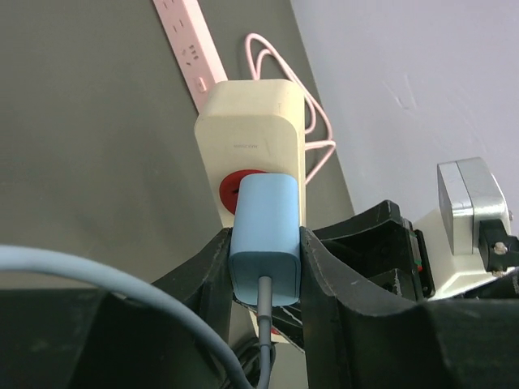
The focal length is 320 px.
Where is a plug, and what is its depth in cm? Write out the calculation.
Location: (263, 243)
Opposite edges: (231, 239), (299, 239)
Size in the image = 299 - 231 = 68 px
Physical size: about 2.7 cm
Distance = focal length * physical size / size in the image = 320 * 2.7 / 68 = 12.7 cm
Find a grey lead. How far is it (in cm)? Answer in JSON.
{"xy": [263, 324], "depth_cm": 11.3}
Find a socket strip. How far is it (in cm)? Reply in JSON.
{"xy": [251, 121], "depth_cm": 13.2}
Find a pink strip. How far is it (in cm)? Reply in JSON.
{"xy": [188, 44], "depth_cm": 36.8}
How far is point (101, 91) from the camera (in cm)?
32.1
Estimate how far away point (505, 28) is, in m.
0.430
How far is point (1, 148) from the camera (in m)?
0.259
